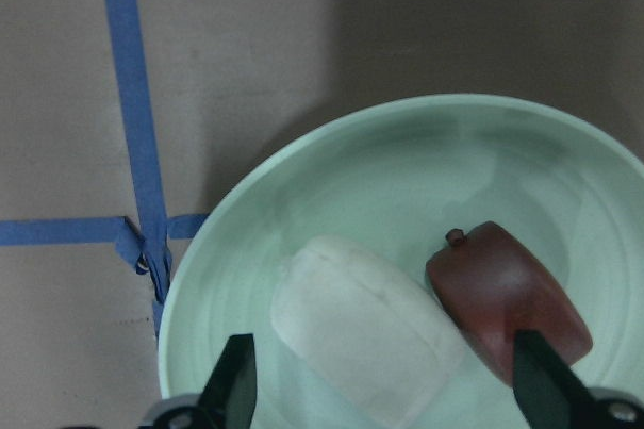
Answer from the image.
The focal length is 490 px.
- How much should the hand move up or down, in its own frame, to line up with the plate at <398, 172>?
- 56 mm up
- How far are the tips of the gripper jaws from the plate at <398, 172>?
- 62 mm
